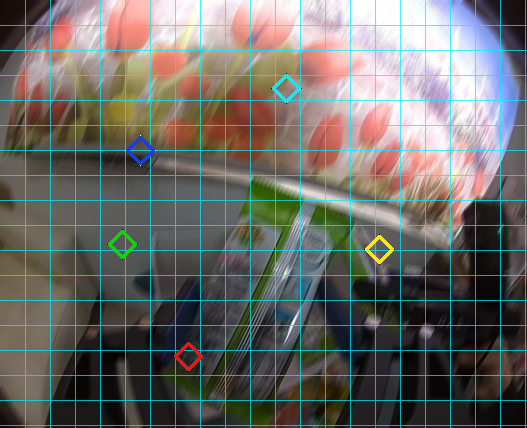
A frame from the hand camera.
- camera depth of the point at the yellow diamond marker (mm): 510
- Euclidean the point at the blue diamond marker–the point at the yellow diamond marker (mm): 613
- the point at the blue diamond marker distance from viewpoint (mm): 254
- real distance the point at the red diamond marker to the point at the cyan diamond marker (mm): 314
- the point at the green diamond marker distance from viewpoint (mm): 448
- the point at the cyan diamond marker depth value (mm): 237
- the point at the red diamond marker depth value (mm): 88
